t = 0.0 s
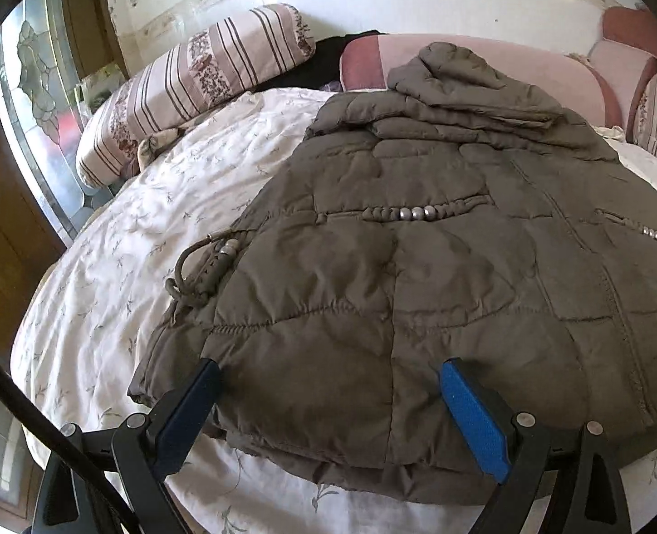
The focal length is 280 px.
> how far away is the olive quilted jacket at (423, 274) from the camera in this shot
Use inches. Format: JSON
{"answer_in": 5.7}
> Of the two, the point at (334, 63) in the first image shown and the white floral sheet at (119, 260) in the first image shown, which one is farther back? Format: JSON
{"answer": "point at (334, 63) in the first image shown"}
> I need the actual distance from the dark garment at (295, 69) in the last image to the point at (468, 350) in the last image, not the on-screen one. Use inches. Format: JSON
{"answer_in": 30.4}
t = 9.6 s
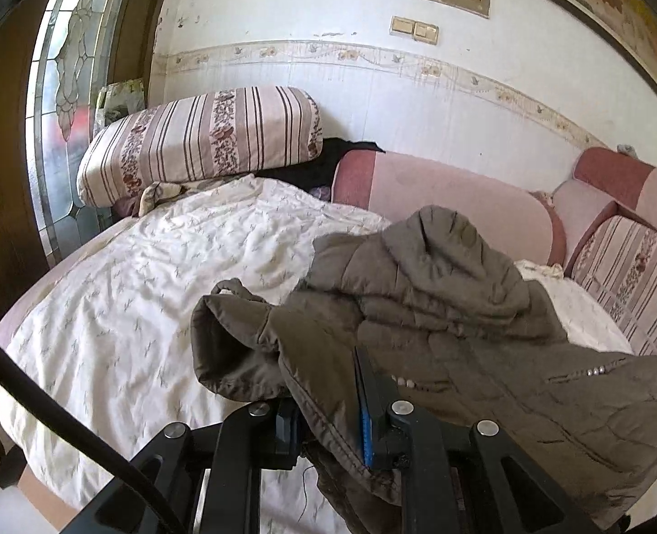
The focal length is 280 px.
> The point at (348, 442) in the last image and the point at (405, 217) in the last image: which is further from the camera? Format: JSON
{"answer": "point at (405, 217) in the last image"}
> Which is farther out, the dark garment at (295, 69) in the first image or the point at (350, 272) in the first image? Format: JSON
{"answer": "dark garment at (295, 69) in the first image"}
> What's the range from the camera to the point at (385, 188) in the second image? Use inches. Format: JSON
{"answer_in": 29.3}
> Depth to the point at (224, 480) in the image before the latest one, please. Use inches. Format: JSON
{"answer_in": 3.9}
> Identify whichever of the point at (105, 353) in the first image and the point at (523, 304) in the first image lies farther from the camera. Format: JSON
{"answer": "point at (105, 353) in the first image"}
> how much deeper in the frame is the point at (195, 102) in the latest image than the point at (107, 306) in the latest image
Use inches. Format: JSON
{"answer_in": 15.6}
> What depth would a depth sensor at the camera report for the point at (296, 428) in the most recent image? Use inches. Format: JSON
{"answer_in": 2.9}
